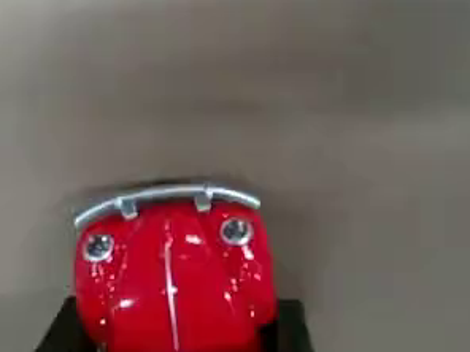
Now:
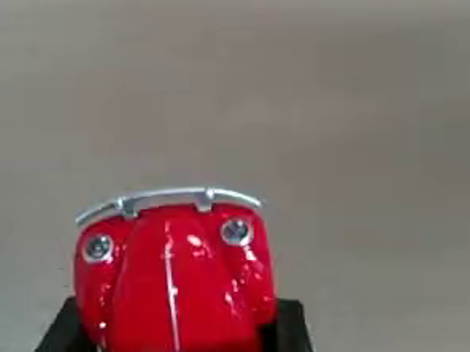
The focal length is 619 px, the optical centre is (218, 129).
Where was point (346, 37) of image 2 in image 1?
out of view
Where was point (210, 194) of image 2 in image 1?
moved
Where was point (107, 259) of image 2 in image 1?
moved
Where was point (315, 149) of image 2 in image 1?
out of view
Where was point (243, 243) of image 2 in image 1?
moved
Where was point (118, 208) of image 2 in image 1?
moved
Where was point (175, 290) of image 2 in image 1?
moved
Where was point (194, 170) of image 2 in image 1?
out of view
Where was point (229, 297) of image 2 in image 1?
moved
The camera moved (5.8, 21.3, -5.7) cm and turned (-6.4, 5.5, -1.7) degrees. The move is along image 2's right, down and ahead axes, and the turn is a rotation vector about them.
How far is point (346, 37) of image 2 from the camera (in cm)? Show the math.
In image 1: out of view, so can't triangulate
Estimated depth ≈ 27.8 cm
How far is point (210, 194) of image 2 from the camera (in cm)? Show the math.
In image 1: it moved, so can't triangulate
Estimated depth ≈ 14.2 cm
